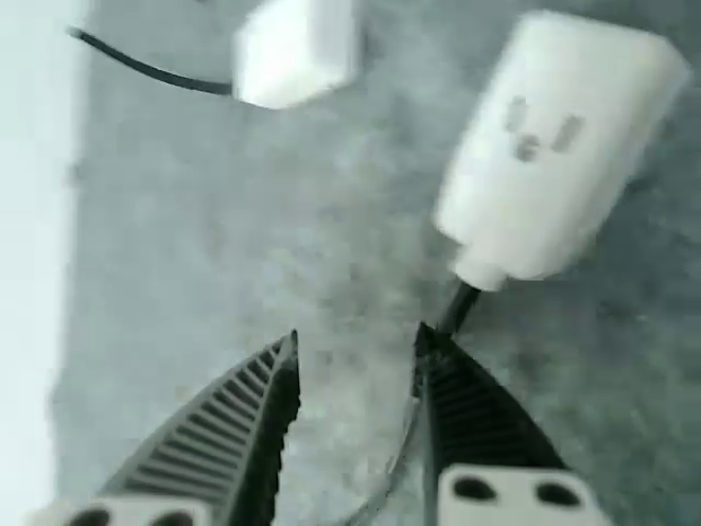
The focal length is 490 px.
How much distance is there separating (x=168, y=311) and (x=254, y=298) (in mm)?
75

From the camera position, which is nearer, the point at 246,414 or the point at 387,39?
the point at 246,414

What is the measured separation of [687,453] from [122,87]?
31.4cm

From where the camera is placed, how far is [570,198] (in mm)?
90

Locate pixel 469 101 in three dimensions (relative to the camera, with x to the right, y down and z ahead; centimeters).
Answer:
(3.1, -4.2, 12.7)

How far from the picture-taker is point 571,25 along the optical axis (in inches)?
3.54

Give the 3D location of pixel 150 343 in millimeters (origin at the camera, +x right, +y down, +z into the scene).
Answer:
(-103, 42, 258)

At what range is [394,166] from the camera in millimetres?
144

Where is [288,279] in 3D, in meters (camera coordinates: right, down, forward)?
(-0.021, 0.006, 0.178)

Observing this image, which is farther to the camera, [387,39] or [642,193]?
[387,39]

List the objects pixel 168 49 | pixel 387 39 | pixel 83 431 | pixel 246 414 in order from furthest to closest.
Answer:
pixel 83 431 → pixel 168 49 → pixel 387 39 → pixel 246 414

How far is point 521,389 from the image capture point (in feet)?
0.383

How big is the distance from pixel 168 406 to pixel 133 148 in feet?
0.469

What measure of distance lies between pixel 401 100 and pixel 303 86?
0.036 meters

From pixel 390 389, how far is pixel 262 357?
0.047 metres

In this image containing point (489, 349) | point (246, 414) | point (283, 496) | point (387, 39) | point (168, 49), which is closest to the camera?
point (246, 414)

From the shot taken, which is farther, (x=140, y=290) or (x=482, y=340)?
(x=140, y=290)

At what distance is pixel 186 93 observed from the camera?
23.4 centimetres

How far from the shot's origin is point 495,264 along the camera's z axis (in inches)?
4.02

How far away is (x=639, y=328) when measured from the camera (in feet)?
0.326

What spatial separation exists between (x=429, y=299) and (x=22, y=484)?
1.406 ft

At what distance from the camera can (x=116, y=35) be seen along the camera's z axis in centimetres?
30.3

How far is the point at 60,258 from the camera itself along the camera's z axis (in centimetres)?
37.3
